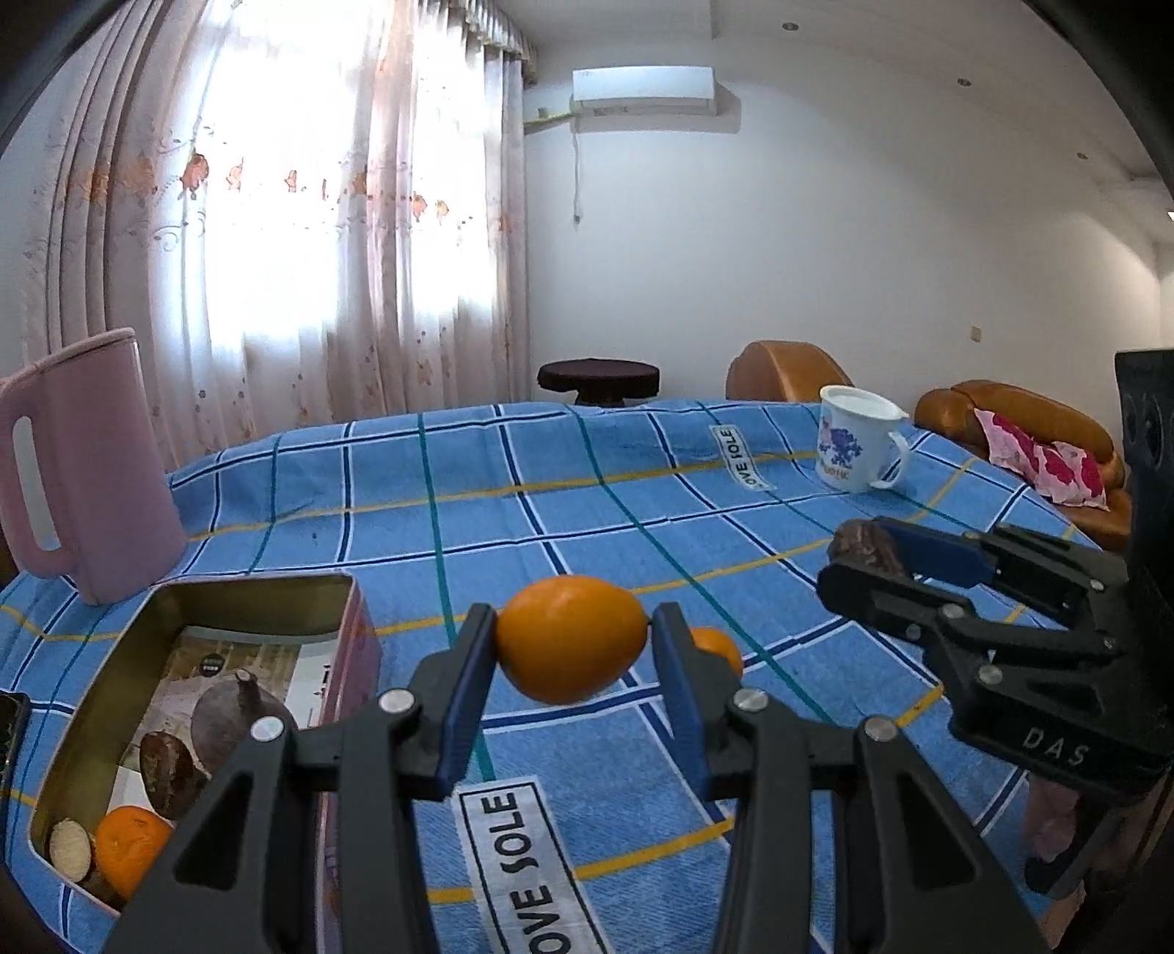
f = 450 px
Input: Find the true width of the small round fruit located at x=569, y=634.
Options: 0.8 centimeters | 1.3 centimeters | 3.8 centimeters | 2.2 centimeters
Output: 3.8 centimeters
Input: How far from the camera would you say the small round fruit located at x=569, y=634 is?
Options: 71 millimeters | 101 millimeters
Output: 101 millimeters
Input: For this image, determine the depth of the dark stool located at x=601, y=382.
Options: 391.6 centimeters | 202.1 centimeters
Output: 202.1 centimeters
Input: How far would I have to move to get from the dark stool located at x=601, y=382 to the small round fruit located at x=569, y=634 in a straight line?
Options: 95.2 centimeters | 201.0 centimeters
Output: 201.0 centimeters
